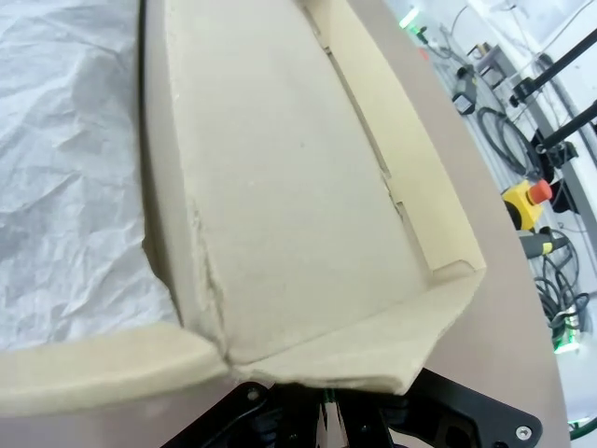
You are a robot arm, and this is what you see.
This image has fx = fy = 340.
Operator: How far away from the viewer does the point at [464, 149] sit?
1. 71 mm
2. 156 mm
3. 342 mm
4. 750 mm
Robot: 3
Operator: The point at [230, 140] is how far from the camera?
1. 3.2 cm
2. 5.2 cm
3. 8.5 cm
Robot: 3
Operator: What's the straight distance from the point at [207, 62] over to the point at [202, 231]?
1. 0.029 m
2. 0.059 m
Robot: 2
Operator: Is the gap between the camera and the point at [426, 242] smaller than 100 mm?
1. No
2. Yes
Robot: 1
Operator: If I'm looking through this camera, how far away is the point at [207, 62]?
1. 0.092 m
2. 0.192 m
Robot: 1
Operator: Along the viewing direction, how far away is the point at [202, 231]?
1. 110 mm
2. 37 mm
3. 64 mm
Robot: 3
